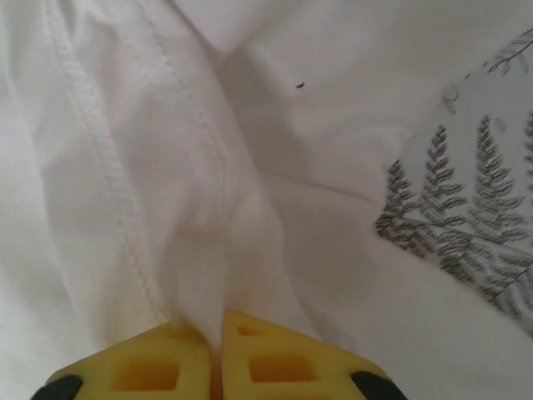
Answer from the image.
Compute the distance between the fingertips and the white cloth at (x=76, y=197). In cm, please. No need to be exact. 5
